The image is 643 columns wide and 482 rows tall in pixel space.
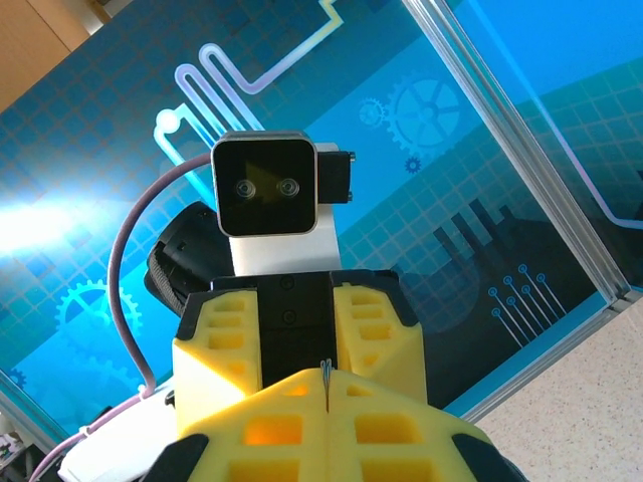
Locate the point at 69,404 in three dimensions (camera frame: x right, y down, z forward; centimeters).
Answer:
(-48.5, 30.5, 74.5)

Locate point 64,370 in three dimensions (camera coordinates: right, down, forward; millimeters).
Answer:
(-487, 236, 734)

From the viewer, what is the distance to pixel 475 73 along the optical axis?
0.68 metres

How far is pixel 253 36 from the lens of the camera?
2.179 ft

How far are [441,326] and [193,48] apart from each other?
2.227 feet

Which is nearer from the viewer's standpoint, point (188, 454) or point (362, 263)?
point (188, 454)

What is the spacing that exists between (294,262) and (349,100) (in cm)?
57.1

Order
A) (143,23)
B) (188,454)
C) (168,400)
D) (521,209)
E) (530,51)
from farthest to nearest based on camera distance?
1. (521,209)
2. (143,23)
3. (530,51)
4. (168,400)
5. (188,454)

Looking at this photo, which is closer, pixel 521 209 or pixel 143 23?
pixel 143 23

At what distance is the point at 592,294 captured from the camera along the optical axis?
77.9cm

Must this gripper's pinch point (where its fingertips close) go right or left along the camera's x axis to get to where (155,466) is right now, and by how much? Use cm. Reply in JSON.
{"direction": "left", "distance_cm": 2.6}

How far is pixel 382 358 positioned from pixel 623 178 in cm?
64.8

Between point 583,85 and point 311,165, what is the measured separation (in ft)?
1.78

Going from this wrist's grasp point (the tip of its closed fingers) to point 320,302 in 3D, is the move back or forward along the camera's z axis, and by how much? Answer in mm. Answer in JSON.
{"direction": "forward", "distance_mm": 79}

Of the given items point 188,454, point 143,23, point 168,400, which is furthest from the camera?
point 143,23

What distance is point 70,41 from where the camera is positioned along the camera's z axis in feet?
4.80

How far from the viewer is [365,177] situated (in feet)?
2.35

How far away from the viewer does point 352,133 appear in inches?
27.68

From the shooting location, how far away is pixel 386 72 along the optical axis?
689 millimetres

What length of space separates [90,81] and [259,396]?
2.480ft

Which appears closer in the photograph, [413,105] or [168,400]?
[168,400]

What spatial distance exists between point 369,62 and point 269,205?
23.99 inches

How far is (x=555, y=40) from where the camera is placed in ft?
1.70

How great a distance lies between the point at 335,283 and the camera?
0.16m

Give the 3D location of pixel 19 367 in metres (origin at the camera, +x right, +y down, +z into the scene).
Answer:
(-0.567, 0.228, 0.727)

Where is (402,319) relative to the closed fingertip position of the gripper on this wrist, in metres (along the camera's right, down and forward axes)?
(0.025, -0.010, 0.036)

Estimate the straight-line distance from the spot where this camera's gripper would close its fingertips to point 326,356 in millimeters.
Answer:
82
